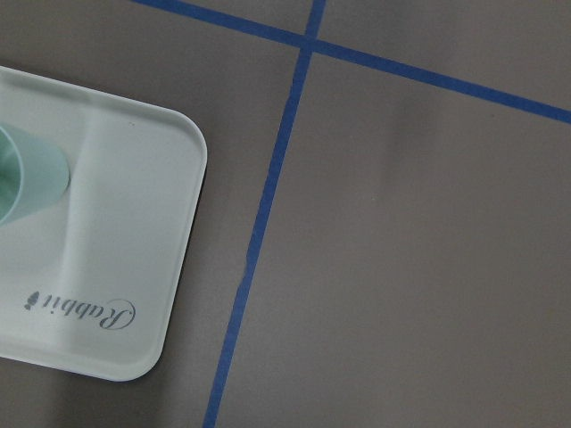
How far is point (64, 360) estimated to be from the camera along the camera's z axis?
0.34 meters

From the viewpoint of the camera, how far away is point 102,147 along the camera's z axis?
1.071 ft

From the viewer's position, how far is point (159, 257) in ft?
1.10

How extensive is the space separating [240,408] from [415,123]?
284 millimetres

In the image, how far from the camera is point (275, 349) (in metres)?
0.35

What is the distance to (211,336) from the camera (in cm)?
34.7

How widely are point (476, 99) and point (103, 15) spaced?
0.31m

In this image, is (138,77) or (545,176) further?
(545,176)

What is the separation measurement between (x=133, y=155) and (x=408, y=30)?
0.24 metres

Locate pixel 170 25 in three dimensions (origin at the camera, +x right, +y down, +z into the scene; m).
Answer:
(-0.090, -0.147, 0.322)

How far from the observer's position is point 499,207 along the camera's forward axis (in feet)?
1.15

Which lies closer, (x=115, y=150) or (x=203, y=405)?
(x=115, y=150)

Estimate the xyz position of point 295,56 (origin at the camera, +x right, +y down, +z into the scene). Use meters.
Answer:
(0.008, -0.125, 0.329)

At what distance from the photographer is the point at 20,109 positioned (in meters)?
0.32

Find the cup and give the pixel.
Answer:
(28,175)

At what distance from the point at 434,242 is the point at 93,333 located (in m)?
0.30

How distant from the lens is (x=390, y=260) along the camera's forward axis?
34.9 cm
